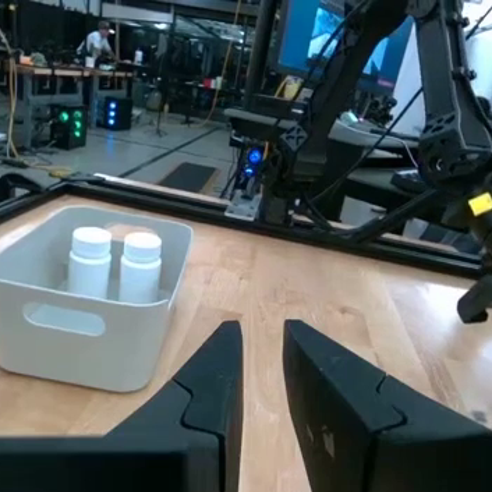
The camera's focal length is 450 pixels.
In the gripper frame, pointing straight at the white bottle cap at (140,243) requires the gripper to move down.
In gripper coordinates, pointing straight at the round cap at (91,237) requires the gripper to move down.
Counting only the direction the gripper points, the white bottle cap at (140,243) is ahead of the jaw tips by 317 mm.
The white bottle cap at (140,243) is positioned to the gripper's left.
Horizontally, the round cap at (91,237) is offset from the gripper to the left.
